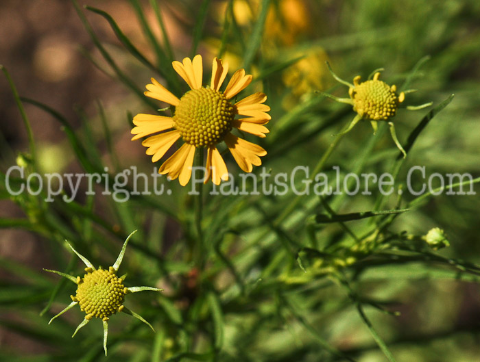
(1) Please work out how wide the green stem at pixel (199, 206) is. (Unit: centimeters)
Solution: 0.1 centimeters
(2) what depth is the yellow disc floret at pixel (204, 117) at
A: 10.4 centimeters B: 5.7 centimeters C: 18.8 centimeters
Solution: A
